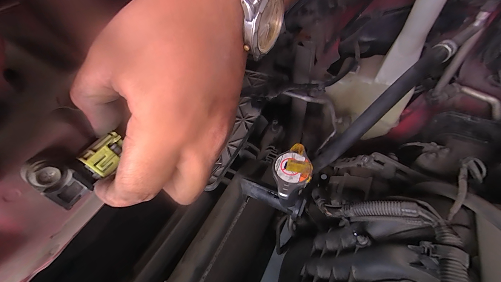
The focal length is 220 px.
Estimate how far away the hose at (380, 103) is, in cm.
30.3
